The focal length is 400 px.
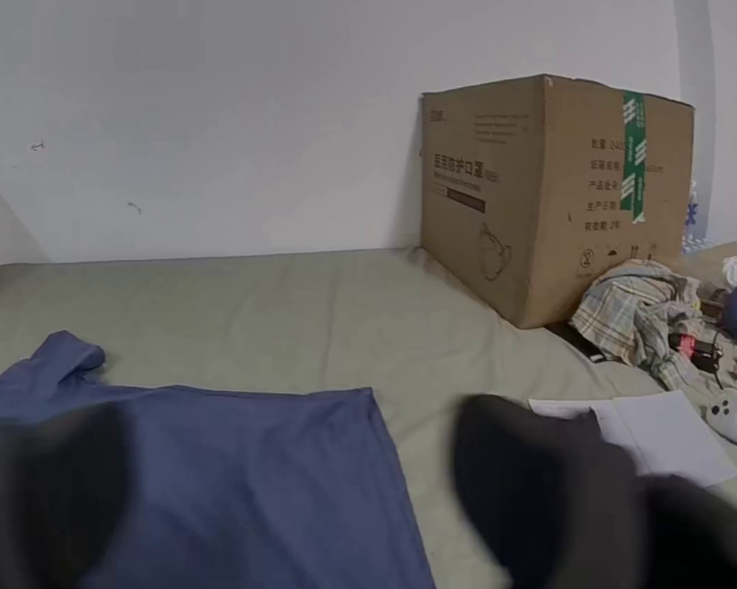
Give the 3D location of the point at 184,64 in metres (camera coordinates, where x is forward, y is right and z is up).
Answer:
(0.922, -0.514, 0.652)

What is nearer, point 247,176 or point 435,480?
point 435,480

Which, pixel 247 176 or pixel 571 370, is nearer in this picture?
pixel 571 370

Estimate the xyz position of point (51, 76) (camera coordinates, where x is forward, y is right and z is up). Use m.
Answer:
(0.814, -0.951, 0.634)

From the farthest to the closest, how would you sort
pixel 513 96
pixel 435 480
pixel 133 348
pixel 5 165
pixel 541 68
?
pixel 541 68 > pixel 5 165 > pixel 513 96 > pixel 133 348 > pixel 435 480

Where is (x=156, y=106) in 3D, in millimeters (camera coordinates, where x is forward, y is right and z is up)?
(950, -607, 535)

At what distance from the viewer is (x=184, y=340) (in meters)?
0.693

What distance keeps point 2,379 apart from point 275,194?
883 mm

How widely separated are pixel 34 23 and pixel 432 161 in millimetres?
1352

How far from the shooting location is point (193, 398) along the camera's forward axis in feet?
1.783

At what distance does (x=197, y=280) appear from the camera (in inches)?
38.01

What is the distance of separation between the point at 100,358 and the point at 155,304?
26.6 centimetres

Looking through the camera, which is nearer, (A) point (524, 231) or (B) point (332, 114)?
(A) point (524, 231)

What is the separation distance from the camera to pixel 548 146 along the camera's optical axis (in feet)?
2.151

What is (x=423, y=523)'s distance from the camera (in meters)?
0.388

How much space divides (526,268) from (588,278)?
0.162m

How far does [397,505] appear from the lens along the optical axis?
408mm

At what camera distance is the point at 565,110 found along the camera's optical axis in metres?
0.636

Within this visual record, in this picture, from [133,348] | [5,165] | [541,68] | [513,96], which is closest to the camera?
[133,348]

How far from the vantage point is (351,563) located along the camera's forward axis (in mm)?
339

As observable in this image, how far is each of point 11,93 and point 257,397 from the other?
4.061ft

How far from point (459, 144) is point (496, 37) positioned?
0.495 metres

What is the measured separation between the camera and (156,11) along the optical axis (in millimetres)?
830
